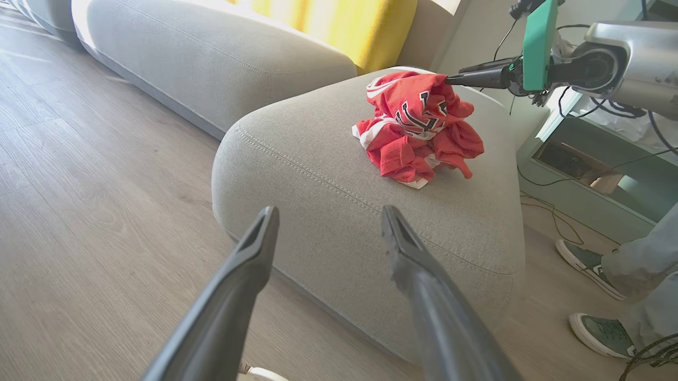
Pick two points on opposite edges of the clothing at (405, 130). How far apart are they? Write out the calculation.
Actual span ≈ 16.1 cm
Edge pixels: (359, 141), (465, 118)
Span in pixels = √((465 − 359)² + (141 − 118)²) = 108 px
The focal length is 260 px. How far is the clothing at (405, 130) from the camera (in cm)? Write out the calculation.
Depth = focal length × actual span / span in pixels = 260 × 16.1 / 108 = 38.8 cm
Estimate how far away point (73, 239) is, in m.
0.54
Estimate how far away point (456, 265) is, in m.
0.34
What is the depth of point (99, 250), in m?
0.54
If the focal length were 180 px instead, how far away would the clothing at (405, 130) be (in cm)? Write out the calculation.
Depth = focal length × actual span / span in pixels = 180 × 16.1 / 108 = 26.8 cm
